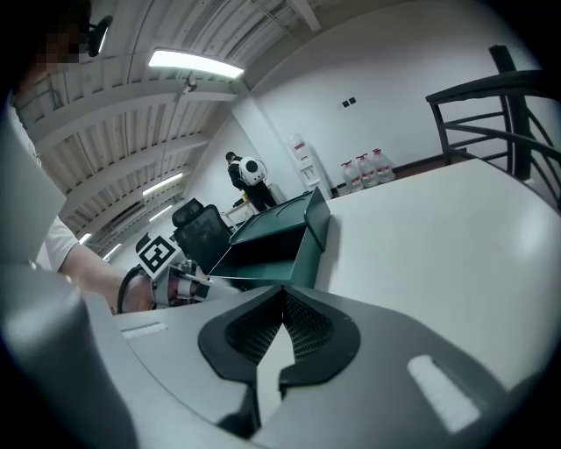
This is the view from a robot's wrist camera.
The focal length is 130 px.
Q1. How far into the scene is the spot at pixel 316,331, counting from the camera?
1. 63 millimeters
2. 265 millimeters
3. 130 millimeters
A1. 1. 63 millimeters

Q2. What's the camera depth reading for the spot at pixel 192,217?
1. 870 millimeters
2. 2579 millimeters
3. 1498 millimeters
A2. 1. 870 millimeters

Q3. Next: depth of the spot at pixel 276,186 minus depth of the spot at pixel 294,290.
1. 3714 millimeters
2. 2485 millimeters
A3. 2. 2485 millimeters

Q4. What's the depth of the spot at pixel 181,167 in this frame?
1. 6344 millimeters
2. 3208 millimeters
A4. 2. 3208 millimeters

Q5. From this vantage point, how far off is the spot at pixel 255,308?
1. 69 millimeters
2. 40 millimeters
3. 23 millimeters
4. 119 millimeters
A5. 1. 69 millimeters

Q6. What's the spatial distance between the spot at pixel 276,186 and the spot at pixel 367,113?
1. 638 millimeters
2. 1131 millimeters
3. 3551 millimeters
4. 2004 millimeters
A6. 4. 2004 millimeters

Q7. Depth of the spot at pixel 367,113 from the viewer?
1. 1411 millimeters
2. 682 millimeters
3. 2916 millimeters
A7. 1. 1411 millimeters

